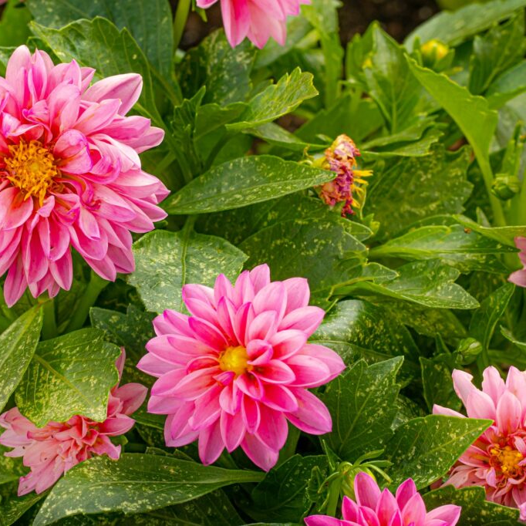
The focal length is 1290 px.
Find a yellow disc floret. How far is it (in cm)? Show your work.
Pixel: (32, 169)
Opposite edges: (21, 142), (42, 203)
Apparent size = sqrt((42 - 21)^2 + (203 - 142)^2) = 65 px
Real size: about 2.3 cm
Distance = focal length * real size / apparent size = 1290 * 2.3 / 65 = 45.6 cm
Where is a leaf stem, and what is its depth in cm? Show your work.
Pixel: (86, 301)
Opposite edges: (69, 332), (99, 276)
Apparent size = sqrt((99 - 69)^2 + (332 - 276)^2) = 64 px
Real size: about 2.6 cm
Distance = focal length * real size / apparent size = 1290 * 2.6 / 64 = 52.4 cm
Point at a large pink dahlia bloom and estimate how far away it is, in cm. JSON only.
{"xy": [34, 171], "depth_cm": 45.2}
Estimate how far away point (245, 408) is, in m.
0.437
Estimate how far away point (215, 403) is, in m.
0.439
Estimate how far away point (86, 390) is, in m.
0.477
